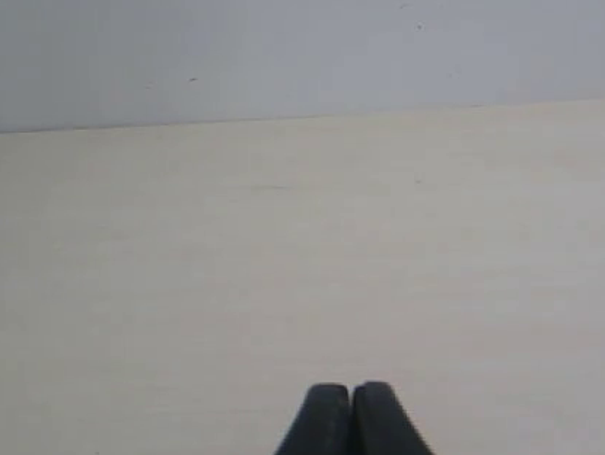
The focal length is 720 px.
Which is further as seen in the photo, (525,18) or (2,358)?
(525,18)

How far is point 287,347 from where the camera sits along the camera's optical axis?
39.8 centimetres

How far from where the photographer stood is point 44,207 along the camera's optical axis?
0.544 m

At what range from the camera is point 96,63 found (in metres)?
0.657

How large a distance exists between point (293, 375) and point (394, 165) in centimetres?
24.3

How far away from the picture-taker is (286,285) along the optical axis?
44.7cm

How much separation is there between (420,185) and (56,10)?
1.138 ft

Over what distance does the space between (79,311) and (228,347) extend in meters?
0.100

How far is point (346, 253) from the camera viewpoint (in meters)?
0.471

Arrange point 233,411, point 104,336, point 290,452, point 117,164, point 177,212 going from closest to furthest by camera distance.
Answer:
point 290,452, point 233,411, point 104,336, point 177,212, point 117,164

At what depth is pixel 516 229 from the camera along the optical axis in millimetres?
482

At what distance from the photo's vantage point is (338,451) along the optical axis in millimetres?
93

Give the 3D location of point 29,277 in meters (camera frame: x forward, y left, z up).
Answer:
(0.470, 0.173, -0.032)

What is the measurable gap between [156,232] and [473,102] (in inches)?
13.15

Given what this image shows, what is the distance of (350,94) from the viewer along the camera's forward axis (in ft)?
2.198

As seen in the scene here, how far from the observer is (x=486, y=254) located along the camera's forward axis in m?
0.460

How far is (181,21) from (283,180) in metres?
0.183

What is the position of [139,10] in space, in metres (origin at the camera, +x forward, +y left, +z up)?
(0.630, 0.139, 0.185)

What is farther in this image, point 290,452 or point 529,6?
point 529,6

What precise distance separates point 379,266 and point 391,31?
0.271 m

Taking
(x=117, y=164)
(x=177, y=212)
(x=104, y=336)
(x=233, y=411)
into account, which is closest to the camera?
(x=233, y=411)

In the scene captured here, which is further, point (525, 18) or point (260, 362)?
point (525, 18)

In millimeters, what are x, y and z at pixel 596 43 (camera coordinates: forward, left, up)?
(642, -266, 166)
